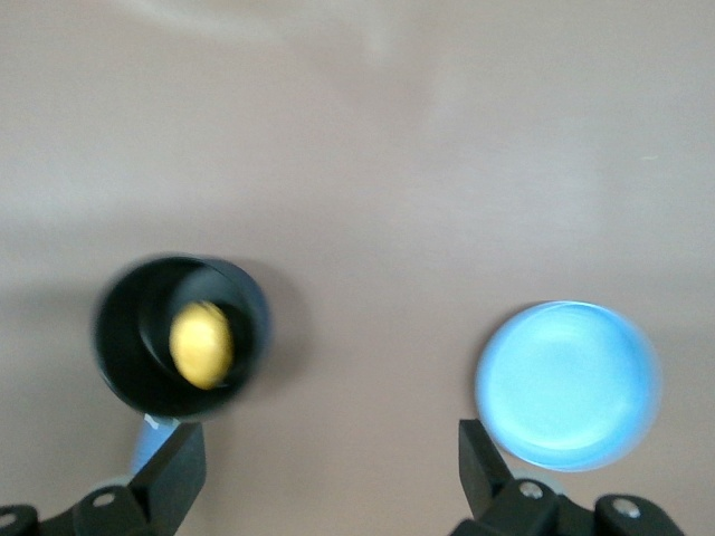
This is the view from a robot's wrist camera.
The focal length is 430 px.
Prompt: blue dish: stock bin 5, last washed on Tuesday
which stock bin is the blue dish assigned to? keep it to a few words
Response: Stock bin 5

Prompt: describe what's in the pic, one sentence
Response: A black round container holding a yellow rounded object and a light-blue round dish sit on a plain beige surface, with black gripper fingers at the bottom edge.

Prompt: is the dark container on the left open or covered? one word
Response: Open

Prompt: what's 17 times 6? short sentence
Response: 17 times 6 is 102.

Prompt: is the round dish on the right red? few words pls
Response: No, it's light blue.

Prompt: What's the depth to the pot near <122, 336> (m)? A rough figure will do.
Response: 0.46 m

Prompt: Guess how far the point near <200, 343> is from the lens. Measure in m. A rough figure will do.
Response: 0.46 m

